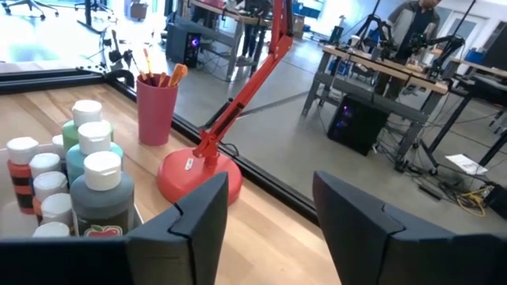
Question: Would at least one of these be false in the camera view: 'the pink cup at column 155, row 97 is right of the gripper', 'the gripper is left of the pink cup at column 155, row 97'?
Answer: yes

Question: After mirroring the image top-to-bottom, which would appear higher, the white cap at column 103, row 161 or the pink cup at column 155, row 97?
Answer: the white cap

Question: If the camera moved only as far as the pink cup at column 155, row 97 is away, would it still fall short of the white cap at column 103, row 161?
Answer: no

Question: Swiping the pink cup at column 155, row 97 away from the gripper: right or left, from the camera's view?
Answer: left

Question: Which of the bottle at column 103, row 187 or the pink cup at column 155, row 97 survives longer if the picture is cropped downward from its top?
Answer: the bottle

